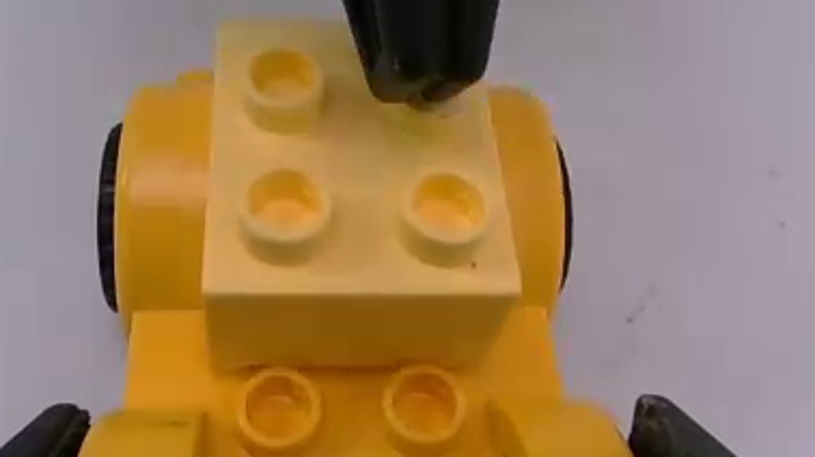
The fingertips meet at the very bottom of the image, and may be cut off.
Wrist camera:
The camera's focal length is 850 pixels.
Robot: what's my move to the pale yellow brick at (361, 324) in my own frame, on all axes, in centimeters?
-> Right: 0.0 centimeters, up: 1.6 centimeters and forward: 0.3 centimeters.
